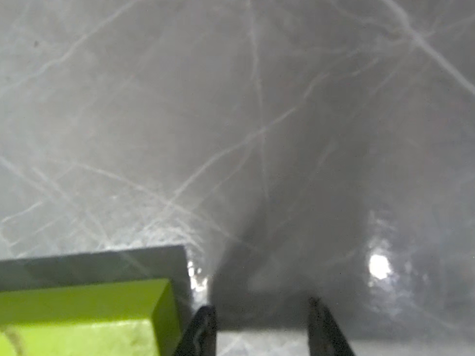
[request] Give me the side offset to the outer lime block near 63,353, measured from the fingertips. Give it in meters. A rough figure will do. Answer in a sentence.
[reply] The left/right displacement of the outer lime block near 63,353 relative to the tool tip is 0.05m to the left.
